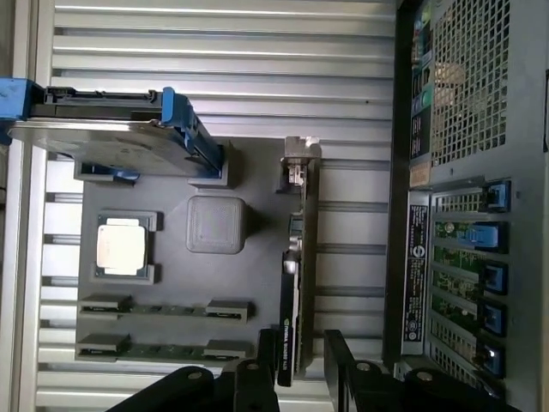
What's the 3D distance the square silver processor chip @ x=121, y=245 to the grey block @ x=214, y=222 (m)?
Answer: Approximately 0.164 m.
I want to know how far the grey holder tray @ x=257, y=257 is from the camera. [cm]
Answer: Approximately 30.9 cm.
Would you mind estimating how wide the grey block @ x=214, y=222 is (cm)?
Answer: Approximately 3.0 cm.
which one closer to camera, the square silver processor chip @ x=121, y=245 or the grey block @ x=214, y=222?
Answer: The grey block.
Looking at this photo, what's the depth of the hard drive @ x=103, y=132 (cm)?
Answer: Approximately 16.9 cm.
